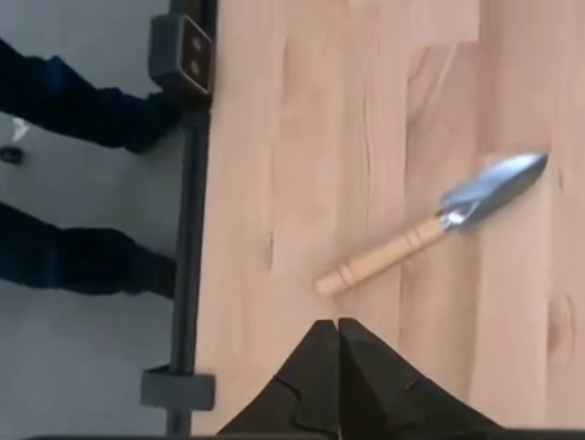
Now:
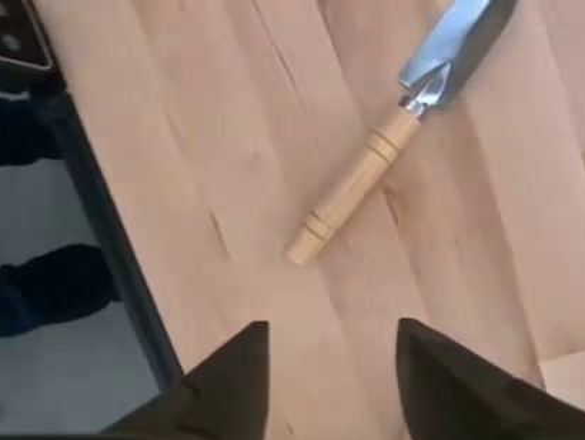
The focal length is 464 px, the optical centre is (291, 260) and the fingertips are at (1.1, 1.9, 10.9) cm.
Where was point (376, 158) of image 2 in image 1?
[405, 243]
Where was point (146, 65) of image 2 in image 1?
[272, 118]
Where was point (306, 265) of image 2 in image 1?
[326, 296]
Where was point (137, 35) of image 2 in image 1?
[276, 98]
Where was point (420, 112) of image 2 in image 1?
[447, 225]
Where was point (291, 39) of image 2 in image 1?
[379, 143]
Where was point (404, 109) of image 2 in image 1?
[437, 219]
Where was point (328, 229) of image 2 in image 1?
[352, 278]
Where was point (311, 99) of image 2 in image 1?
[376, 187]
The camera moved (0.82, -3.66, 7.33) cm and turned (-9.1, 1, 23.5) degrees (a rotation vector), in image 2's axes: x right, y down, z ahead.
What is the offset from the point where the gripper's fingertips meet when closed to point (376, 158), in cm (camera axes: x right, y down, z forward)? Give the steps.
Match in image 1: (405, 243)
Lens distortion: small
With the camera's turn undone = (405, 243) rotated by (9.1, -1, -23.5) degrees = (368, 127)
Parallax in y = 127 - 158 = -31 px
Pixels from centre = 127 - 260 = -133 px
Depth = (focal length * move down - pixels from centre * move ahead) / parallax = (464 * (-3.66) - (-133) * 7.33) / (-31) = (-1698.24 - (-974.89)) / (-31) = -723.35 / (-31) = 23.3 cm
Right of the camera = (x - centre x) * depth / focal length = (376 - 291) * 23.3 / 464 = 4.3 cm
Down from the camera = (y - centre y) * depth / focal length = (158 - 260) * 23.3 / 464 = -5.1 cm
Offset = (right, down, depth) - fingertips = (4.3, -5.1, 23.3) - (1.1, 1.9, 10.9) = (3.2, -7.0, 12.4) cm
Is that point where the fingertips would close? no
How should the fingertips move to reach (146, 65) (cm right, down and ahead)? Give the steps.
Match in image 1: (272, 118)
Lens distortion: small
With the camera's turn undone = (272, 118) rotated by (9.1, -1, -23.5) degrees = (189, 57)
Parallax in x = 189 - 146 = 43 px
Pixels from centre = 189 - 291 = -102 px
Depth = (focal length * move right - pixels from centre * move ahead) / parallax = (464 * 0.82 - (-102) * 7.33) / 43 = (380.48 - (-747.66)) / 43 = 1128.14 / 43 = 26.2 cm
Right of the camera ~ -8.3 cm
Down from the camera ~ -11.2 cm
Offset = (right, down, depth) - fingertips = (-8.3, -11.2, 26.2) - (1.1, 1.9, 10.9) = (-9.4, -13.1, 15.3) cm
Is that point where the fingertips would close? no
